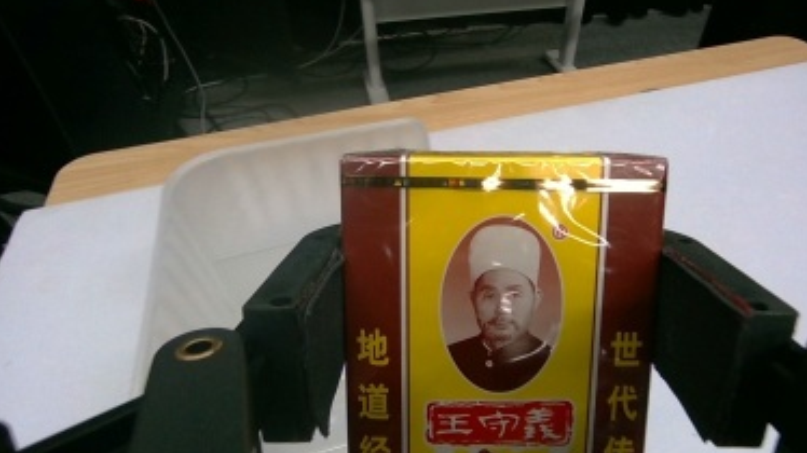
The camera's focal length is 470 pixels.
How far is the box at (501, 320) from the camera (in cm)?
8.4
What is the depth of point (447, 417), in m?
0.084
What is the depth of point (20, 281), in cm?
28.4
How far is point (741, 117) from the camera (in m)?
0.410
